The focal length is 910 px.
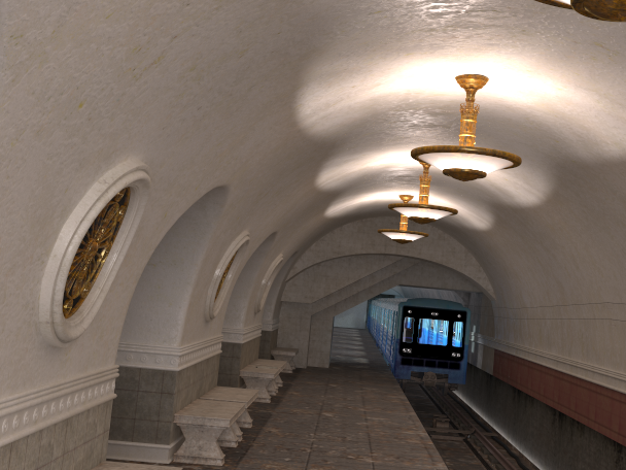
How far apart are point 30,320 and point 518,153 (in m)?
7.33

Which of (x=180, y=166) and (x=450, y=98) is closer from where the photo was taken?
(x=180, y=166)

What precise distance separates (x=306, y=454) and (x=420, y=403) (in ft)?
58.8

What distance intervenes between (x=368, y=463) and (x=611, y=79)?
566 cm

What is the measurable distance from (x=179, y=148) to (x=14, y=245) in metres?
1.98

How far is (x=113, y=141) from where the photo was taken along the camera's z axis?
5112 millimetres

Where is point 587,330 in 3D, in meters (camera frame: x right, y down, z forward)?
(4.27, 1.49, 14.05)

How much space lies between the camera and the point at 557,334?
16.1 m

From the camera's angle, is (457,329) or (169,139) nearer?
(169,139)

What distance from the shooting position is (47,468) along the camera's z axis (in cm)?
585

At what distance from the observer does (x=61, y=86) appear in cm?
405

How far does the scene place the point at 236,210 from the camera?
10.1m

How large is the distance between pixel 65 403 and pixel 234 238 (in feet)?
17.3

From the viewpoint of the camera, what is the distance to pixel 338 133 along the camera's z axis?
1000 cm

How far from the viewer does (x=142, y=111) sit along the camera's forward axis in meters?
5.18

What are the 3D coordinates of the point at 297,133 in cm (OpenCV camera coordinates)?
(-15, -99, 891)

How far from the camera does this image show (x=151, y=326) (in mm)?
10047

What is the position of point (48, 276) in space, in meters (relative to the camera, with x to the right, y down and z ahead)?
(-1.45, 0.23, 5.15)

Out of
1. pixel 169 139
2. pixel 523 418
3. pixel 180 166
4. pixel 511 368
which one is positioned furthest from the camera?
pixel 511 368

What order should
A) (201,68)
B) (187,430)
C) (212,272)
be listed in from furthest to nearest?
1. (212,272)
2. (187,430)
3. (201,68)

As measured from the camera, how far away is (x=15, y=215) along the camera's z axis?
443 cm

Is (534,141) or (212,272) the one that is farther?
(212,272)

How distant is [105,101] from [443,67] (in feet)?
13.2
